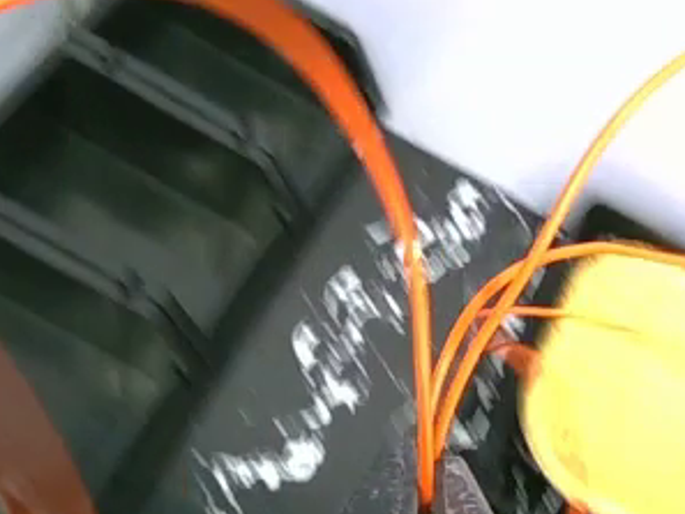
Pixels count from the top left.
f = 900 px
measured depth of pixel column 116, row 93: 566 millimeters
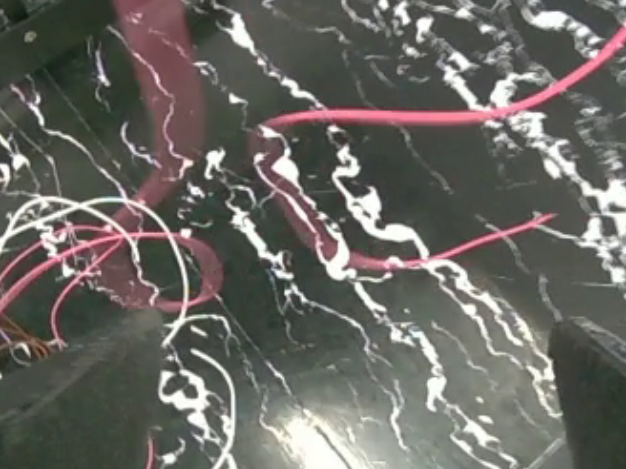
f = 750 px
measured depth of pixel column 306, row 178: 510 millimeters
